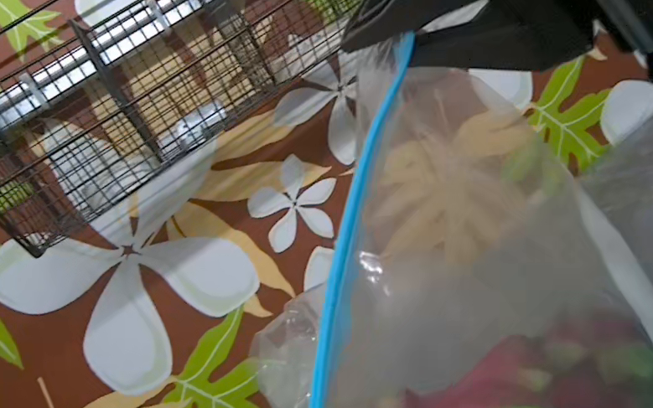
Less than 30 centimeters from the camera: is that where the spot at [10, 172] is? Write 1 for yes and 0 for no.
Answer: 0
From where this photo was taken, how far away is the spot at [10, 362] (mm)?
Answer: 556 millimeters or so.
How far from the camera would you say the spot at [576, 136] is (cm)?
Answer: 70.8 centimeters from the camera.
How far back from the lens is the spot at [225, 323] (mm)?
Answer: The spot at [225, 323] sits about 615 millimeters away.
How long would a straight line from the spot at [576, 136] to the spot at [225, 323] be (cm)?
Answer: Around 47.4 centimeters.
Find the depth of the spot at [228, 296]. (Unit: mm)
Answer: Roughly 611 millimeters.
